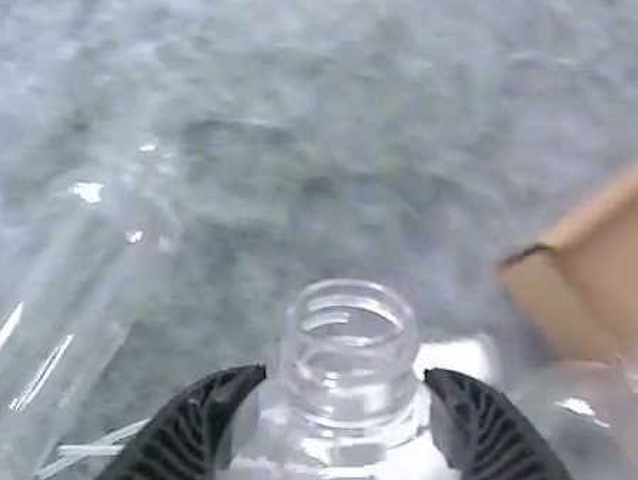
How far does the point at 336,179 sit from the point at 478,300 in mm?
68

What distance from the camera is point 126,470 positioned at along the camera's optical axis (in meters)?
0.096

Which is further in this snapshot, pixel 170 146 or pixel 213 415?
pixel 170 146

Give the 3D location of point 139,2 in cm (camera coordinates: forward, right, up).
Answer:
(25.0, -6.5, 8.7)

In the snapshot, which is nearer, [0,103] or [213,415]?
[213,415]

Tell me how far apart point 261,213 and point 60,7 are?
105 mm

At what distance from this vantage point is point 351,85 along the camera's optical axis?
0.245 meters

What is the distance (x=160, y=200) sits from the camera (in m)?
0.235

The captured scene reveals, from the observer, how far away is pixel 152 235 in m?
0.233

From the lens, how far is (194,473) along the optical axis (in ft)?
0.324

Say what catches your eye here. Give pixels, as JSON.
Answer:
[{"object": "uncapped bottle", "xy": [346, 343]}]

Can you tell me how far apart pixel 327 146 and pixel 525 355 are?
105 millimetres

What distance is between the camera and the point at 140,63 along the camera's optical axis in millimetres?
245

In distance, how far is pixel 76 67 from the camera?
0.244m

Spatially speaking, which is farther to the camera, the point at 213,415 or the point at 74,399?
the point at 74,399

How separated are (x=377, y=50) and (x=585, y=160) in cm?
9.0

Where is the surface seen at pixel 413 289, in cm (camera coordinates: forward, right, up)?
(22.9, 3.4, -1.8)

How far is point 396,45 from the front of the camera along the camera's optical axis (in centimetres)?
25.0
